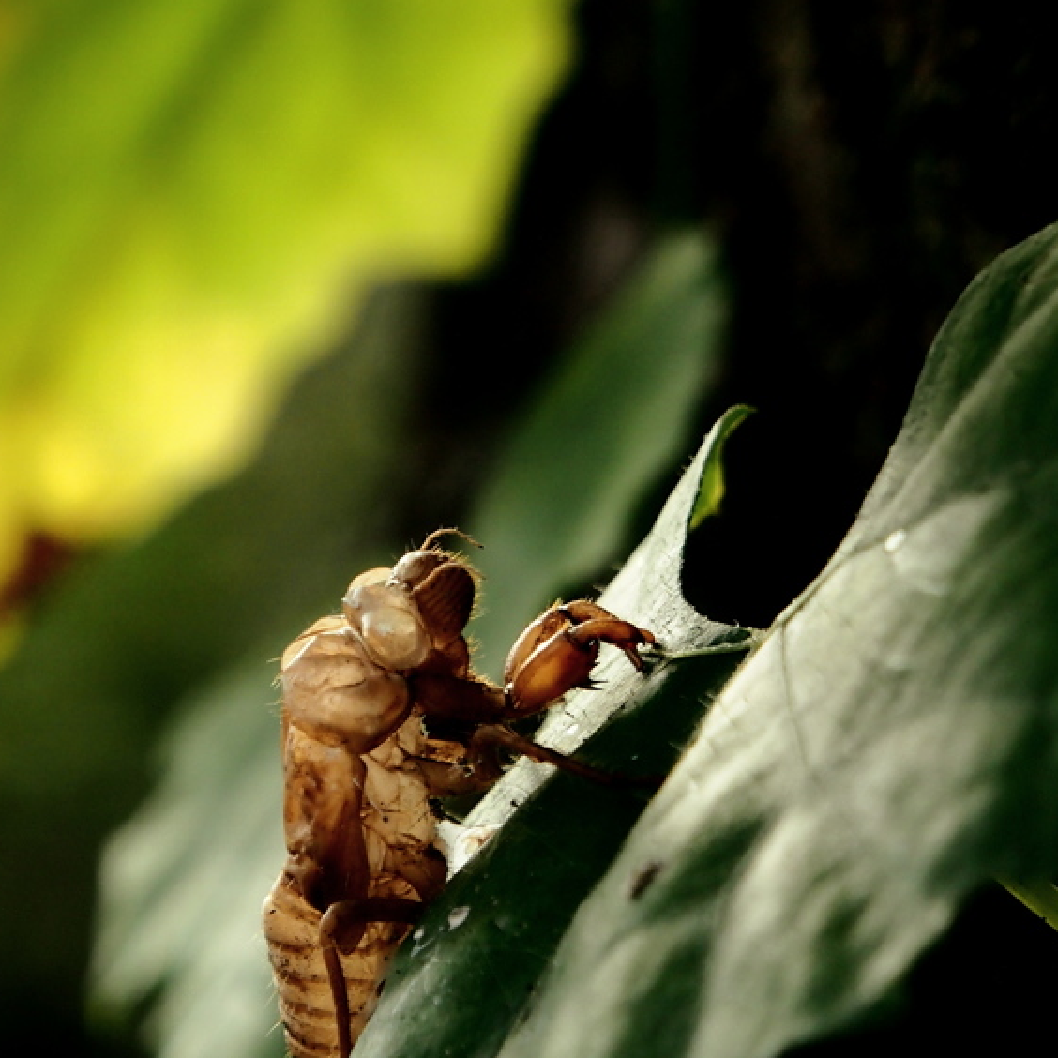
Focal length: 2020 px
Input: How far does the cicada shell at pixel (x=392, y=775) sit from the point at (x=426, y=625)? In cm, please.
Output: Around 1.0 cm, point to point.
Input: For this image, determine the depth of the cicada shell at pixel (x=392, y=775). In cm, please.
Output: It's 12.6 cm away.
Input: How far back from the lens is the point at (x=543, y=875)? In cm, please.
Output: I'd say 9.9 cm.
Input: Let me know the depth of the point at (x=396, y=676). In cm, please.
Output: 12.1 cm from the camera.
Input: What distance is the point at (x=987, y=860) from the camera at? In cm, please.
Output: I'd estimate 7.0 cm.
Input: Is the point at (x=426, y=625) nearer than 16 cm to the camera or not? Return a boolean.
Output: True
